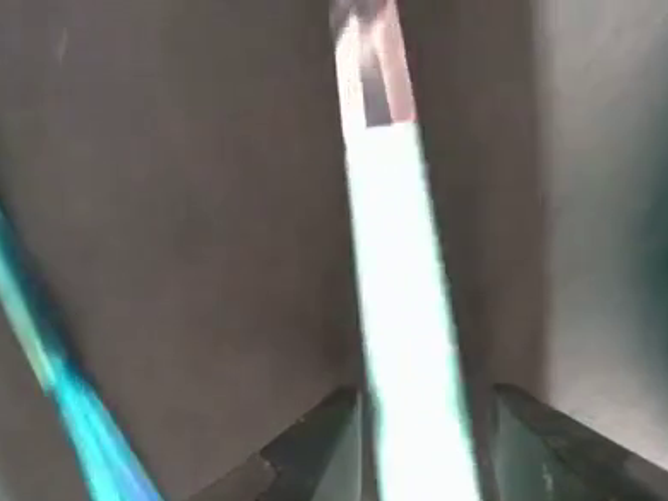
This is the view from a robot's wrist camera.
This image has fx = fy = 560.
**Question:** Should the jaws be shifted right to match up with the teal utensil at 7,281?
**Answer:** no

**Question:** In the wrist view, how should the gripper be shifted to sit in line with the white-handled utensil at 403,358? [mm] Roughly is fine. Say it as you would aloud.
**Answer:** left six millimetres, up eight millimetres

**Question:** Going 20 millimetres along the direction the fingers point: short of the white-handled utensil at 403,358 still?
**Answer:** no

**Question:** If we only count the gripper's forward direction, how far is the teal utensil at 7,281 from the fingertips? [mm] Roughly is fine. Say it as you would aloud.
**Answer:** six millimetres

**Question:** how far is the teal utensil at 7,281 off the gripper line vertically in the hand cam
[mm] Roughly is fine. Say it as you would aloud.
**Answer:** up twenty-five millimetres

